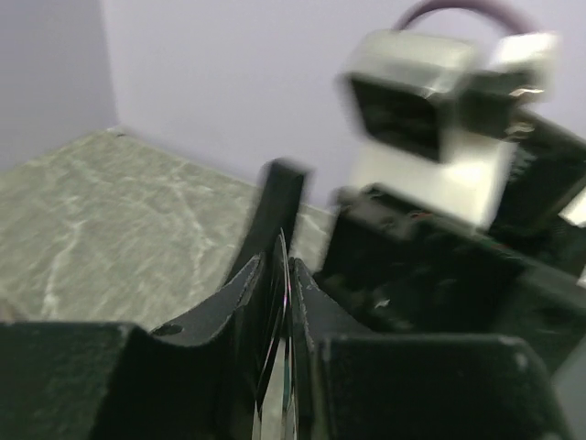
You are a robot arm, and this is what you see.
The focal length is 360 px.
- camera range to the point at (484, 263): 12.5cm.
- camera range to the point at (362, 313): 16.1cm.
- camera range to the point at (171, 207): 60.3cm.
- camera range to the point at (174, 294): 46.9cm.
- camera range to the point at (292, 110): 63.6cm.
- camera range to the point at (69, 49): 63.2cm.
